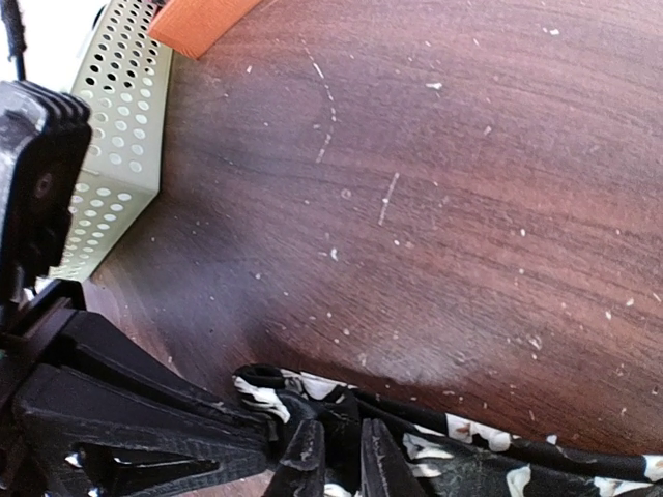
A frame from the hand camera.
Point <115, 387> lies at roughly 8.6 centimeters from the camera.
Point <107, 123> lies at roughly 19.0 centimeters from the camera.
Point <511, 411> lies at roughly 8.0 centimeters from the camera.
